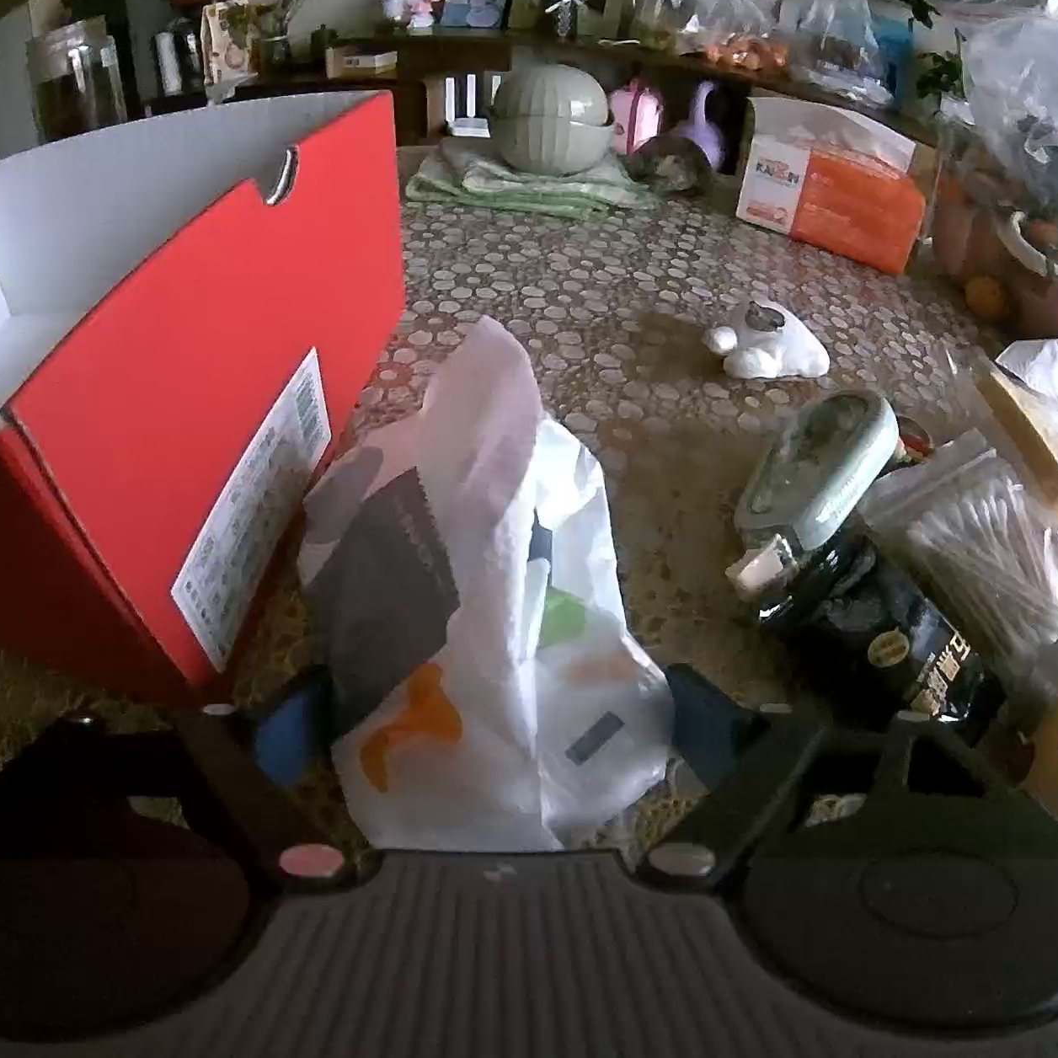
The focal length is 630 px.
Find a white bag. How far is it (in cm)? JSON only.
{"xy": [501, 709], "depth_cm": 11.1}
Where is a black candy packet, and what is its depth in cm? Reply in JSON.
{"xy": [880, 649], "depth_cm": 14.6}
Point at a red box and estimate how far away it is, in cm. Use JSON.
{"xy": [75, 356], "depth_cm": 9.0}
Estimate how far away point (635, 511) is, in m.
0.210
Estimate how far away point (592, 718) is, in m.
0.120
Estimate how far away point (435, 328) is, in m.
0.282
